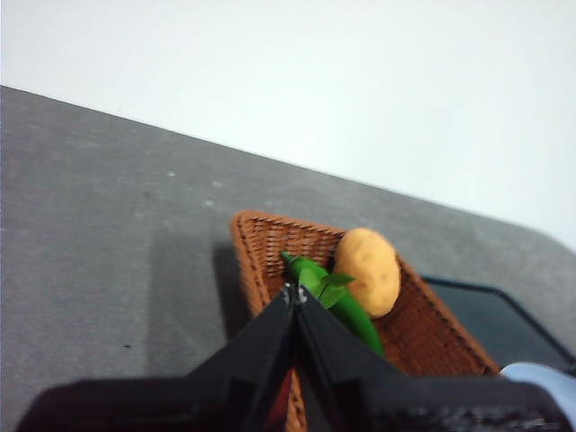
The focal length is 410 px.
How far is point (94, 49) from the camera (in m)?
0.623
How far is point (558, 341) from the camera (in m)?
0.545
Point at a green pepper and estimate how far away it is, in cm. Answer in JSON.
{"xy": [346, 310], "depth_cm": 35.7}
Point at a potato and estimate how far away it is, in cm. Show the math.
Location: (364, 256)
Endpoints: (343, 237), (396, 298)
Size in the image = sqrt((396 - 343)^2 + (298 - 237)^2) = 81 px
Physical size: about 7.8 cm
Distance from the camera = focal length * physical size / size in the image = 410 * 7.8 / 81 = 39.5 cm
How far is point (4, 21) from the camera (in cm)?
57.1
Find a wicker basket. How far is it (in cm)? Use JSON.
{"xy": [427, 342], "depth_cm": 36.5}
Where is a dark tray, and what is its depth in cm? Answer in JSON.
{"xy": [500, 324], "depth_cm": 53.0}
